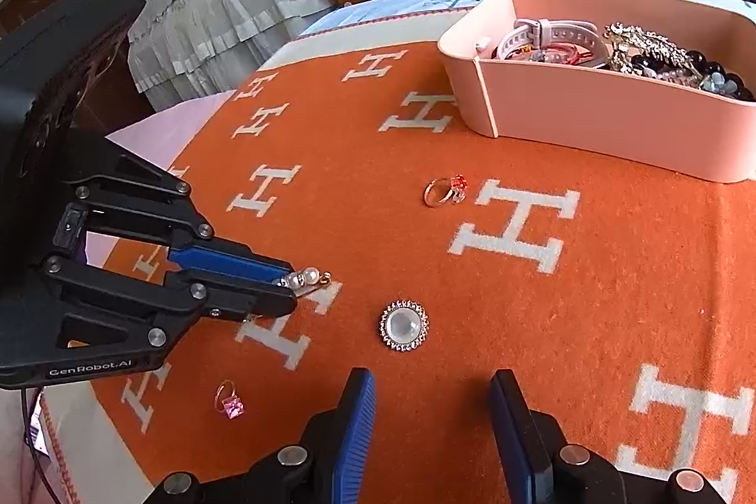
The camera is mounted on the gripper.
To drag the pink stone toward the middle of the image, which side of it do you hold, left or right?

right

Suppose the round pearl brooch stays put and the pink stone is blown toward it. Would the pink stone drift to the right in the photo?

yes

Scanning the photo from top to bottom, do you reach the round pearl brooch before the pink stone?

yes

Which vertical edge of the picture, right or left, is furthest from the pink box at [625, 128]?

left

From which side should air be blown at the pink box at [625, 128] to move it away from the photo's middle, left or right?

left

